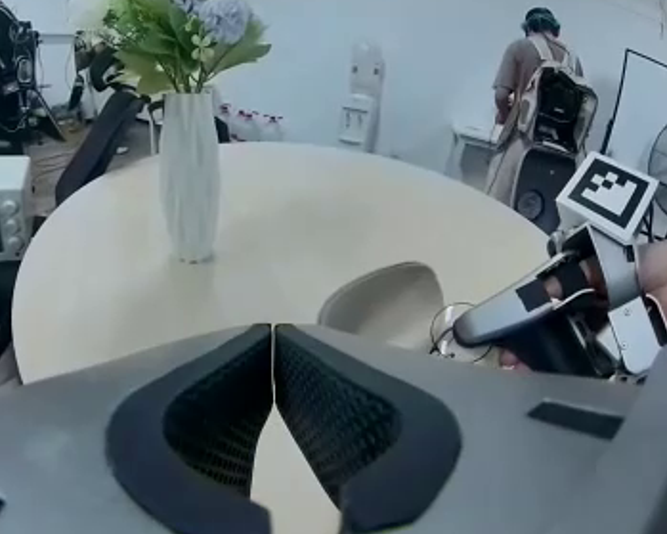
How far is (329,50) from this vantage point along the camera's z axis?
2.184 meters

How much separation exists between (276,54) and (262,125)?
76.1cm

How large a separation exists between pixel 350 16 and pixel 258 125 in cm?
137.4

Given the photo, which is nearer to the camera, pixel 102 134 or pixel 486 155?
pixel 102 134

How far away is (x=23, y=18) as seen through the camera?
1287 millimetres

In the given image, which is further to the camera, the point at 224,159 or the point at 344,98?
the point at 344,98

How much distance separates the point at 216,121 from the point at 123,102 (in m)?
1.895

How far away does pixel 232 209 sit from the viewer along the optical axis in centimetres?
47.1

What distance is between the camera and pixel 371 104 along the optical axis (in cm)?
223.6

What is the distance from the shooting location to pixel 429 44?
1.961m

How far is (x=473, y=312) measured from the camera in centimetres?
22.6

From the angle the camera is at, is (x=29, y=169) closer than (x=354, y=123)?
Yes

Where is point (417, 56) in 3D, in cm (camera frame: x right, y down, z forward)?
(80.5, -169.4, 204.1)

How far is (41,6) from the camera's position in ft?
4.533

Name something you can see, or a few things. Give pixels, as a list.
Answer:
- case (385, 303)

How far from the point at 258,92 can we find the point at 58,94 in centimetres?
294.8

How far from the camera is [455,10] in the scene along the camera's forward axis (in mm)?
1752

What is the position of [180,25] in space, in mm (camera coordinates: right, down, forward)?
(-117, -191, 156)
